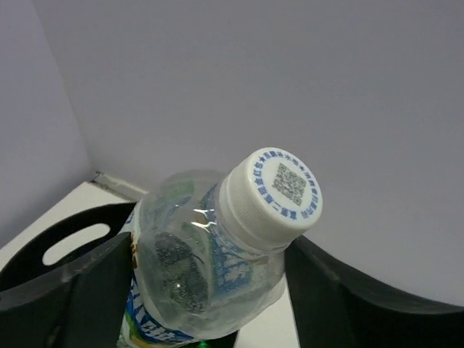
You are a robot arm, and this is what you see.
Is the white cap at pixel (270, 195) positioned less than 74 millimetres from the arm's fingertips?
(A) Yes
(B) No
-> A
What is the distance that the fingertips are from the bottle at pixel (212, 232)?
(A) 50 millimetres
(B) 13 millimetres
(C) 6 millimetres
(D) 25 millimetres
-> D
